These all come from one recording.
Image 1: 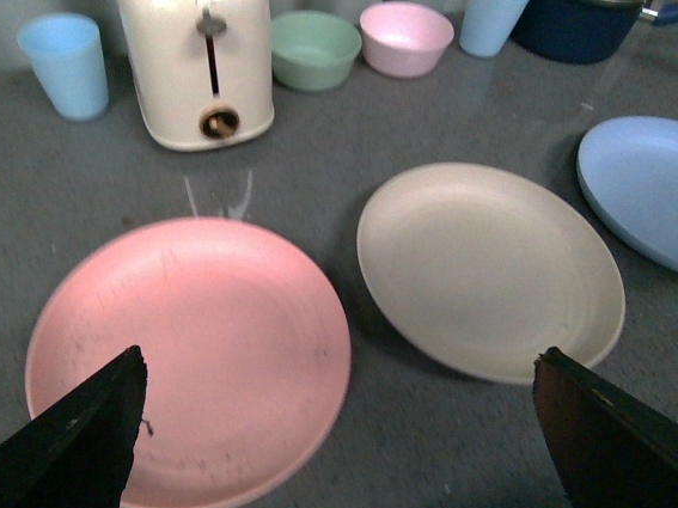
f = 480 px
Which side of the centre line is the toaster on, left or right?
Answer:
left
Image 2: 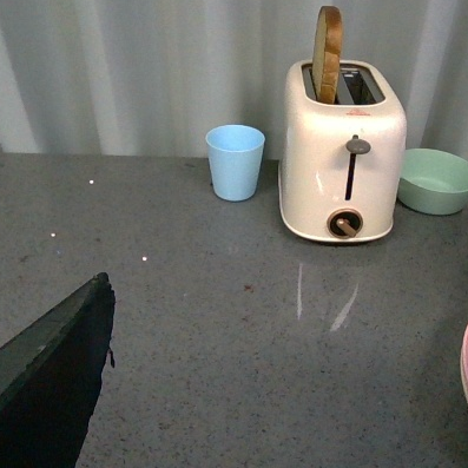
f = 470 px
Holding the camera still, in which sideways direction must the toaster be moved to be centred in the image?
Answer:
left
